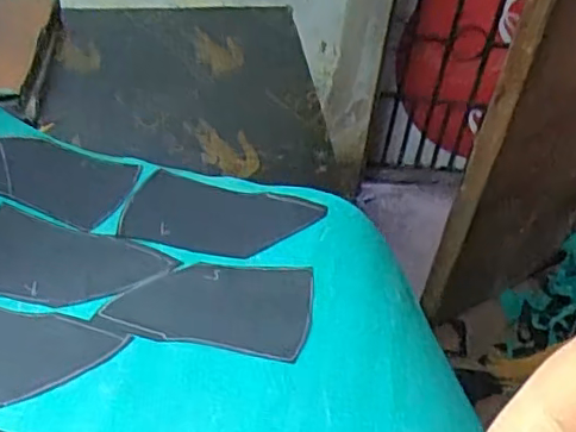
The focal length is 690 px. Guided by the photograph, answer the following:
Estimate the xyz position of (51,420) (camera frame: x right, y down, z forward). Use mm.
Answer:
(-160, 139, 462)

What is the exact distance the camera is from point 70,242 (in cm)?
59.9

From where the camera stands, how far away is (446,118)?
71.61 inches

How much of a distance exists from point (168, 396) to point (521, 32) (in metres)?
0.77

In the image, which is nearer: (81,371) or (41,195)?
(81,371)

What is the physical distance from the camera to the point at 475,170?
1184mm

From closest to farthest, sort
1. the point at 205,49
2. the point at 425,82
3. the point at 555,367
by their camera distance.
1. the point at 555,367
2. the point at 205,49
3. the point at 425,82

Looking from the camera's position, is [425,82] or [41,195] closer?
[41,195]

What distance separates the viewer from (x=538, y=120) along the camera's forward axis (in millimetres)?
1215

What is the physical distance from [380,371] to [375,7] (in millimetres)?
925

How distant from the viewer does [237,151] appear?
707mm

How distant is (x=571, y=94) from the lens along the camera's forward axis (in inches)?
48.15

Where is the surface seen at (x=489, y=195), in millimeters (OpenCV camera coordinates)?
(369, -37, 1288)

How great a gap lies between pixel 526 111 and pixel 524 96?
4.8 centimetres

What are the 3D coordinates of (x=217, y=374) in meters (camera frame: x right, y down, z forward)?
(-0.051, 0.114, 0.495)

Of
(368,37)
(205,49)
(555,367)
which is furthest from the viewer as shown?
(368,37)

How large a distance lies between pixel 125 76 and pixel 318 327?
454mm

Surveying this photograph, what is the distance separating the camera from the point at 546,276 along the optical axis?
5.001ft

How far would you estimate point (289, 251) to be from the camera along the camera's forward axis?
0.58 metres

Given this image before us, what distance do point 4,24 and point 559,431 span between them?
2.459 feet

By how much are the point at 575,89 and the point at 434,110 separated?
0.60m

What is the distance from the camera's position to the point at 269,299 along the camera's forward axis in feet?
1.80

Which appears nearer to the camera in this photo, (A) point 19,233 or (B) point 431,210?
(A) point 19,233
